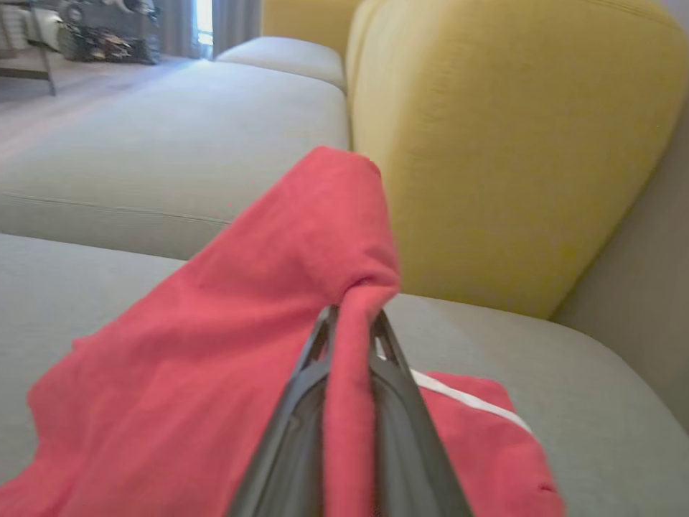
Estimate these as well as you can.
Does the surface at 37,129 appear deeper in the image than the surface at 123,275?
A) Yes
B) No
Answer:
A
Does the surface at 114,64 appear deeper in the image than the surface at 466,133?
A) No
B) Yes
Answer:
B
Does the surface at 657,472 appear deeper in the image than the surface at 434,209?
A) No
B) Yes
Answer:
A
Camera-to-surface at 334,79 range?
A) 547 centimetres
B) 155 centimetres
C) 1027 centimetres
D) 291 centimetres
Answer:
B
